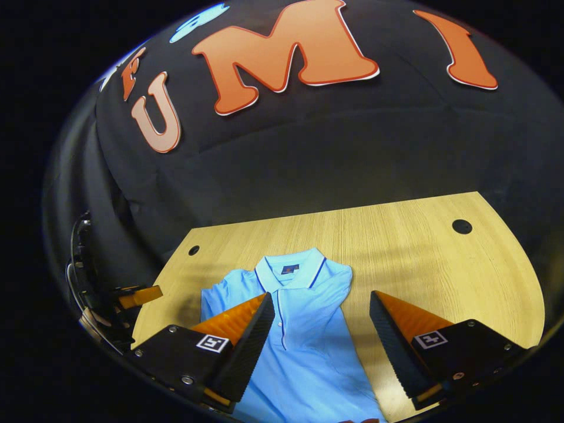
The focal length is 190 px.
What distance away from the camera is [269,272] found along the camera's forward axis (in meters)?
0.409

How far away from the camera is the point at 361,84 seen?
0.264m

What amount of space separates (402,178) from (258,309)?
18.33 inches

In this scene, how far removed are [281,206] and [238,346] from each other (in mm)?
517

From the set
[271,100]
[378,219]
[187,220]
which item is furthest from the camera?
[187,220]

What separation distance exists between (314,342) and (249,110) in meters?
0.520

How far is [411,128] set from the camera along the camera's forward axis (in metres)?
0.297

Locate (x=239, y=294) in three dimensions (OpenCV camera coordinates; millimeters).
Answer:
(-103, 207, 380)

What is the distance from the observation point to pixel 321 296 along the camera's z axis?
306 millimetres

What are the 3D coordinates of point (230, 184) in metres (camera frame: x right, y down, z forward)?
(-0.159, -0.092, 0.552)

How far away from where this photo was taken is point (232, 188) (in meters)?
0.564

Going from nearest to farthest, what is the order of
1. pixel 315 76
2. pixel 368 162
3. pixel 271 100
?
pixel 315 76
pixel 271 100
pixel 368 162

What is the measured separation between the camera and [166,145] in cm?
48.6

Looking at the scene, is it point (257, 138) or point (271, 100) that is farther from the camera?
point (257, 138)

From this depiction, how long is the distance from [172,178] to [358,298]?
0.680 metres

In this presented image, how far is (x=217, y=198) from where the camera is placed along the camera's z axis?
611 mm

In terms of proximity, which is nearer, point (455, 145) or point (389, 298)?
point (389, 298)

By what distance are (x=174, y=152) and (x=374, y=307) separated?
642mm

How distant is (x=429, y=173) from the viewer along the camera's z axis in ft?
1.201

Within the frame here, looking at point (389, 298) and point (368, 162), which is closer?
point (389, 298)

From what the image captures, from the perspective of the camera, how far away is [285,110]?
352mm

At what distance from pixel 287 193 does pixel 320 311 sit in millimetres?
364

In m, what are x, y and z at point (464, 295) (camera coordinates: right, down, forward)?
(0.292, 0.161, 0.170)
